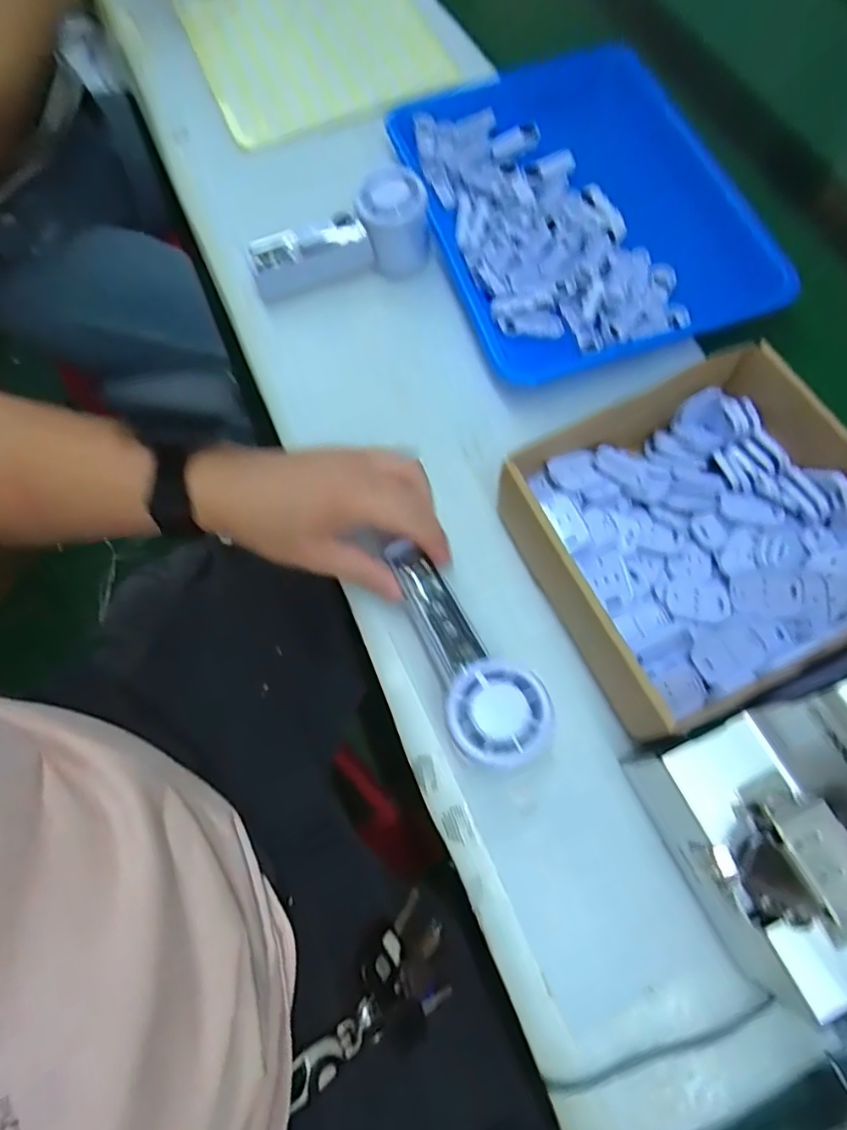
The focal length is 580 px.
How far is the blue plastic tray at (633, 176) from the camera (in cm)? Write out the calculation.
Opposite edges: (444, 269), (727, 175)
True size: about 26.1 cm
Size in pixels = sqrt((727 - 444)^2 + (269 - 175)^2) = 298 px
Distance = focal length * true size / size in pixels = 580 * 26.1 / 298 = 50.8 cm
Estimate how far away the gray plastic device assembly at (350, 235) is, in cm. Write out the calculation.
Opposite edges: (248, 252), (427, 215)
True size: about 15.1 cm
Size in pixels = sqrt((427 - 248)^2 + (252 - 215)^2) = 183 px
Distance = focal length * true size / size in pixels = 580 * 15.1 / 183 = 47.9 cm
